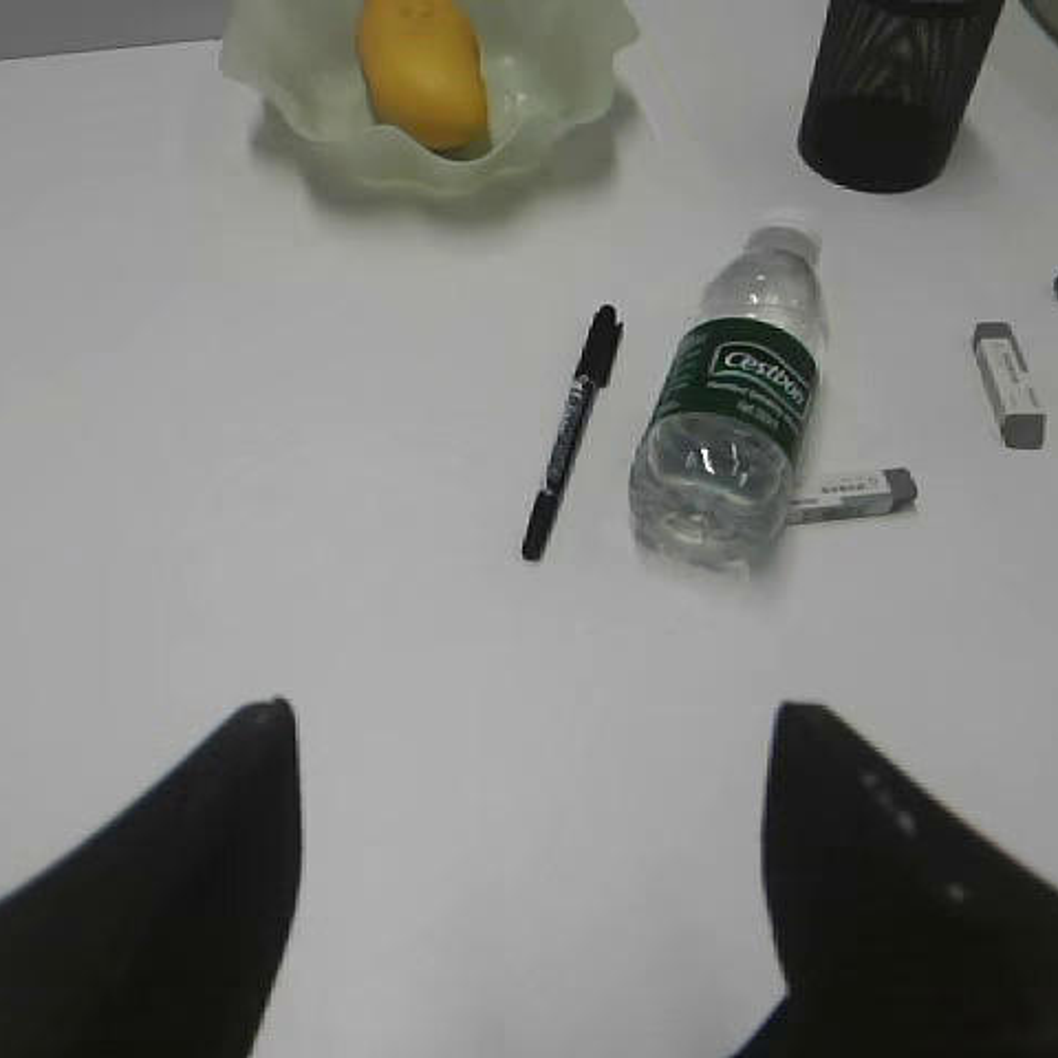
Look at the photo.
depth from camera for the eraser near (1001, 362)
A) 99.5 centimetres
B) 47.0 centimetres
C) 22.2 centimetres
B
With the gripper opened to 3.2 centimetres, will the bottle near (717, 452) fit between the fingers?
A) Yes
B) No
B
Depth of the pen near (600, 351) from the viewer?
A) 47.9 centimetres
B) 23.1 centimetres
A
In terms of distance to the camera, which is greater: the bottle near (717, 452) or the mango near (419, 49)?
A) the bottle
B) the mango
B
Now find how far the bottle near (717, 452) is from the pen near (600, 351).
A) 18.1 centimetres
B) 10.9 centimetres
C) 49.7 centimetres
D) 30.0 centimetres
B
